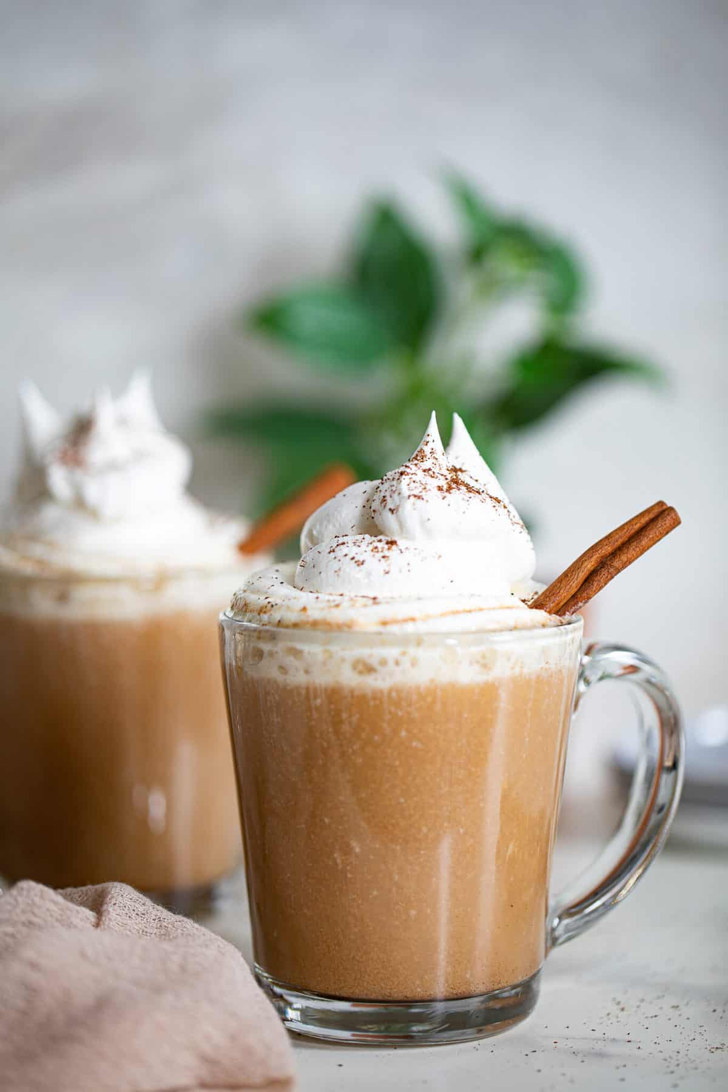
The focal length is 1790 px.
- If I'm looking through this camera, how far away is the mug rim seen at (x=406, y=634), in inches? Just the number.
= 16.1
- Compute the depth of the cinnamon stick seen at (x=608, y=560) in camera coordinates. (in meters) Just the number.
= 0.454
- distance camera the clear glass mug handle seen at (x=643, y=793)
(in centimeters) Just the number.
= 47.5
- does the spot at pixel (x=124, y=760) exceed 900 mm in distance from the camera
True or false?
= False.
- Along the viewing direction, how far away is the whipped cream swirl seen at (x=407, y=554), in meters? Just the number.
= 0.423
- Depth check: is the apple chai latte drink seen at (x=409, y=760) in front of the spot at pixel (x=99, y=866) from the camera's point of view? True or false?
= True.
